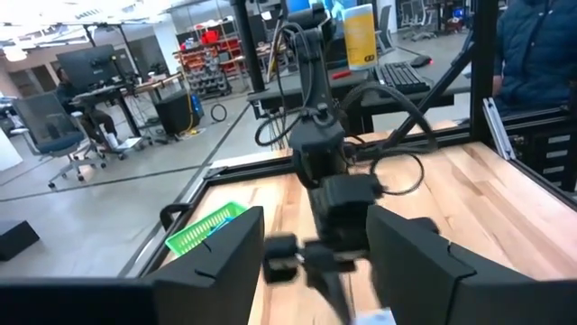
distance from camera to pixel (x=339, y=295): 0.27 metres
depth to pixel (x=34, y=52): 4.39 metres
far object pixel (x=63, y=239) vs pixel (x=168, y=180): pixel (x=168, y=180)
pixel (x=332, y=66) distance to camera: 1.19 metres
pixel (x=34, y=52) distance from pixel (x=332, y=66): 5.34 metres
